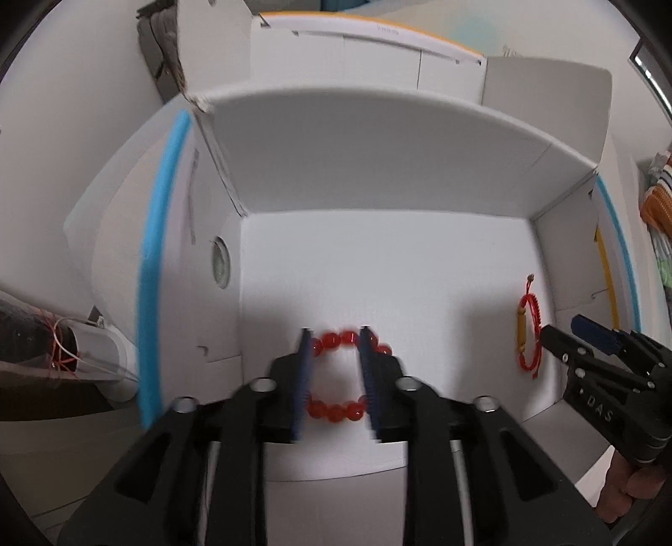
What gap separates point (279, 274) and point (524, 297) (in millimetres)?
237

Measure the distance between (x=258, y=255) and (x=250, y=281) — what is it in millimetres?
21

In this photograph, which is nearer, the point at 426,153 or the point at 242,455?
the point at 242,455

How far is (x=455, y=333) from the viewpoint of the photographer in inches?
7.72

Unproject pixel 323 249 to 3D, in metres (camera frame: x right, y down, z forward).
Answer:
(-0.008, -0.021, 0.205)

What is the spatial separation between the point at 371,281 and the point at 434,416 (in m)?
0.143

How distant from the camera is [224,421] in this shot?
0.060m

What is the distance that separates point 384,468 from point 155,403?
0.179m

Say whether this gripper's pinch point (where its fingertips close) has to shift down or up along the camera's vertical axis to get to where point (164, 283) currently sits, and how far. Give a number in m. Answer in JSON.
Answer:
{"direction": "up", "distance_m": 0.032}

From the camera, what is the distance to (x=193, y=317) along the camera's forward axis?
0.345 feet

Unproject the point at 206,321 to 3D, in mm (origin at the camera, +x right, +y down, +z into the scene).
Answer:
(-66, 24, 122)

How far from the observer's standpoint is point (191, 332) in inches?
3.97

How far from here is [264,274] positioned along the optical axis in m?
0.195

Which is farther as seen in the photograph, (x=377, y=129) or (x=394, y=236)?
(x=394, y=236)

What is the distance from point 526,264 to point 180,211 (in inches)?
11.92

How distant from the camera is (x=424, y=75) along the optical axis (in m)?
0.264

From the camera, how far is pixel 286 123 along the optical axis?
12.0cm

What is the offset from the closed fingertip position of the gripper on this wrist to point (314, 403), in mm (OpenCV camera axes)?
(-14, 56, 38)

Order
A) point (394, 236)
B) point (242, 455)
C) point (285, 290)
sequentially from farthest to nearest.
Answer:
point (394, 236) > point (285, 290) > point (242, 455)

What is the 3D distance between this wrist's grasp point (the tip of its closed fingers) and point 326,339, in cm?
4.8

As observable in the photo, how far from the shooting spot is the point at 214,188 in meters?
0.137

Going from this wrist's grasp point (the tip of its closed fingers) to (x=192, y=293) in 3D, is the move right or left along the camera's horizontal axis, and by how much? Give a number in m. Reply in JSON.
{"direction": "left", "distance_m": 0.065}

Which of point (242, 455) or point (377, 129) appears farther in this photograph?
point (377, 129)

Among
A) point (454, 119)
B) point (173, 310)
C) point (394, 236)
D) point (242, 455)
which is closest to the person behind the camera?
point (242, 455)

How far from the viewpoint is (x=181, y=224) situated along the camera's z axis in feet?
0.309

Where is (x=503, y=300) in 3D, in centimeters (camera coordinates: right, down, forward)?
(16.3, 2.4, 20.9)

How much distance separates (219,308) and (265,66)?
0.980 ft
